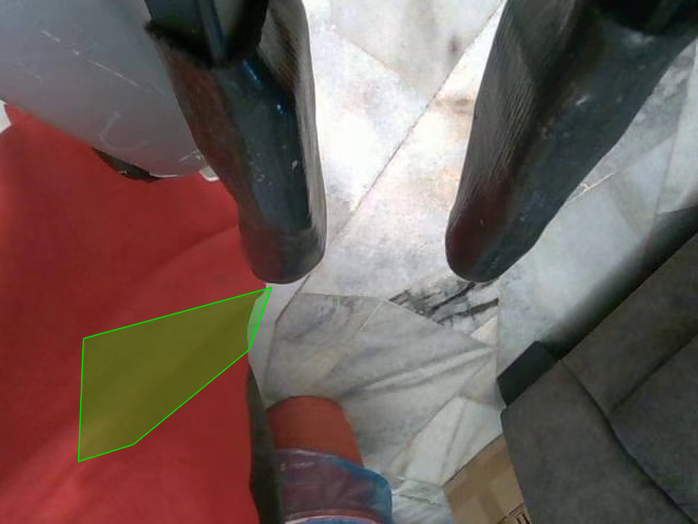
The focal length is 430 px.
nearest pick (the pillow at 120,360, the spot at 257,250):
The spot at 257,250.
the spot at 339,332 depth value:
78.5 centimeters.
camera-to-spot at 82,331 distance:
32.7 centimeters.
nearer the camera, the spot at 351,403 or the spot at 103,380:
The spot at 103,380.
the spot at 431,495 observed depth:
111.3 centimeters.
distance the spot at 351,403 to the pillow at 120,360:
63.1 centimeters.
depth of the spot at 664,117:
66.6 centimeters.
